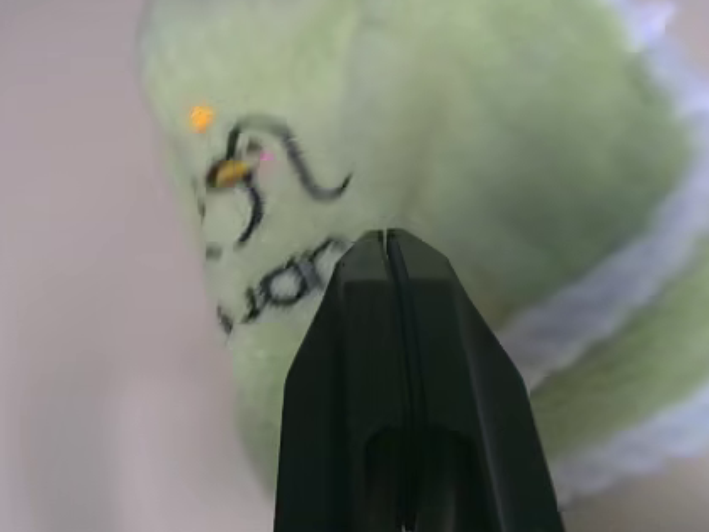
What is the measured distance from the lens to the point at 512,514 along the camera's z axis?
2.91 inches

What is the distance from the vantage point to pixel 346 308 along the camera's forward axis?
9.9cm

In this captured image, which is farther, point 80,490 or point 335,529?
point 80,490

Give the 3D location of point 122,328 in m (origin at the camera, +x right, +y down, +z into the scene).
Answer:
(-0.061, 0.016, 0.175)

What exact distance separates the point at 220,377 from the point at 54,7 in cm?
17.8

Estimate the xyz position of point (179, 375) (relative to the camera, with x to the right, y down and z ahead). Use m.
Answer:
(-0.044, 0.027, 0.166)

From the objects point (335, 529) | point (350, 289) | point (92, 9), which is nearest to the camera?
point (335, 529)

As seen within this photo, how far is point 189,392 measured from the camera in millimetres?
164

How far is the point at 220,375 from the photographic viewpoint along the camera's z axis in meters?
0.165

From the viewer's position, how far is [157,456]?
157 mm

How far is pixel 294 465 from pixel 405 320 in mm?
26

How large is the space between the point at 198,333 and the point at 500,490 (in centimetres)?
11.1

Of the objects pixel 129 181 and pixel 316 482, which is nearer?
pixel 316 482

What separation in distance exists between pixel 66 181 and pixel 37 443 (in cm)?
8.2

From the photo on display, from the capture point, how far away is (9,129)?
0.220 m

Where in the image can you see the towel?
[476,80]

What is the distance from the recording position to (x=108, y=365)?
0.170 metres

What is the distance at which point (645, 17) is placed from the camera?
197 mm
